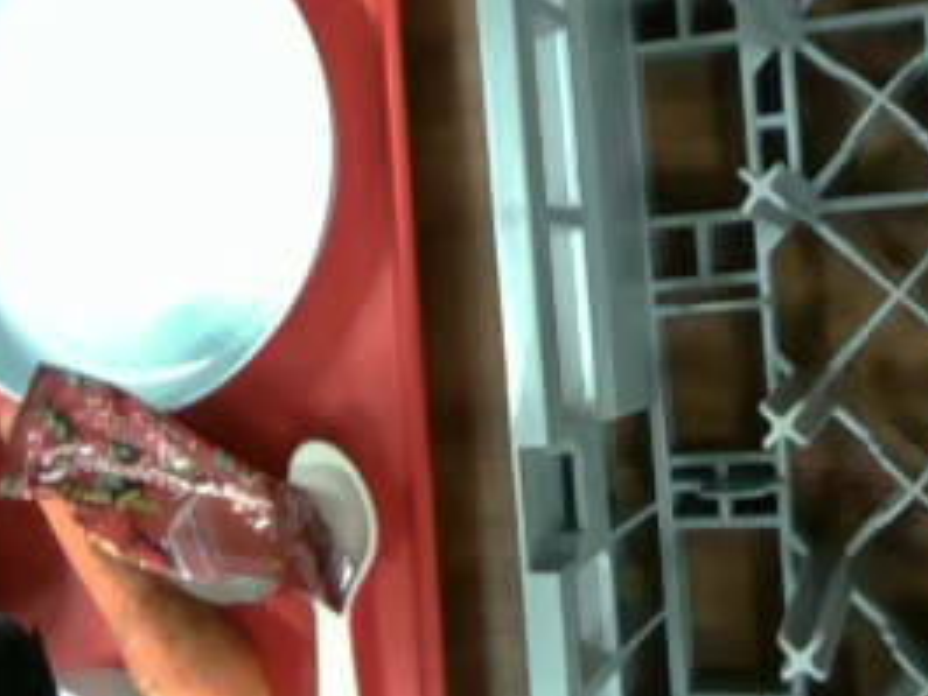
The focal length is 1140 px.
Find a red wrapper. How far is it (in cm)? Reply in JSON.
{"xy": [180, 508], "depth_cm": 35.4}
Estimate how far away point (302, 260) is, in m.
0.373
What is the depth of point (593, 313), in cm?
30.3
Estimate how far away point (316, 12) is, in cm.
38.9
